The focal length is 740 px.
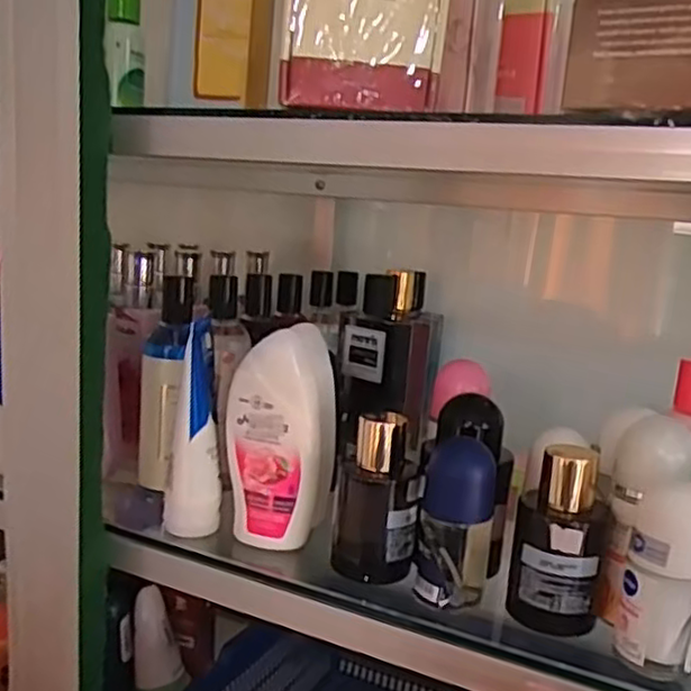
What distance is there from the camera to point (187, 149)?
0.613 metres

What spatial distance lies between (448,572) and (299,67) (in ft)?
0.864

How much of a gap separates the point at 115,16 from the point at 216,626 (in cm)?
54.8

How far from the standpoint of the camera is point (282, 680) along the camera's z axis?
649mm

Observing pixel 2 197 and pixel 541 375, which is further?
pixel 541 375

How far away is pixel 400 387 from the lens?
0.583 meters

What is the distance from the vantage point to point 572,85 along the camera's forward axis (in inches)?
11.70

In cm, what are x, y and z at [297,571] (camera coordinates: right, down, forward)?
(-2.9, 13.7, 44.5)

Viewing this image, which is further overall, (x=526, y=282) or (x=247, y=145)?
(x=526, y=282)

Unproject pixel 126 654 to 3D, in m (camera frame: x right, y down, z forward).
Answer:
(-0.191, 0.270, 0.642)

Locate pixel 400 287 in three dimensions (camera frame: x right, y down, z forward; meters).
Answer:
(0.045, -0.047, 0.600)

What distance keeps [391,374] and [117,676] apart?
1.173ft

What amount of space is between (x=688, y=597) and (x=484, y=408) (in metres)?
0.144

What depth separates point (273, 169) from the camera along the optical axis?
66.8cm

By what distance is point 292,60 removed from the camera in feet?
1.187

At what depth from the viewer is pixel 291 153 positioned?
25.67 inches

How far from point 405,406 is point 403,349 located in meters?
0.045

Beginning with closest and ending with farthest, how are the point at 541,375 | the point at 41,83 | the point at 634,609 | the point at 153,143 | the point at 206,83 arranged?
the point at 634,609
the point at 41,83
the point at 206,83
the point at 153,143
the point at 541,375

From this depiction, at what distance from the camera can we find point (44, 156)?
40.2 centimetres

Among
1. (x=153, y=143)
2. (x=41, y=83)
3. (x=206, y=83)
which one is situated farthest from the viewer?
(x=153, y=143)

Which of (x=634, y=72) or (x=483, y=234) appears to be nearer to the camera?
(x=634, y=72)

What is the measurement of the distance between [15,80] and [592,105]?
302 mm

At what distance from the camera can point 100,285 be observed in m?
0.418
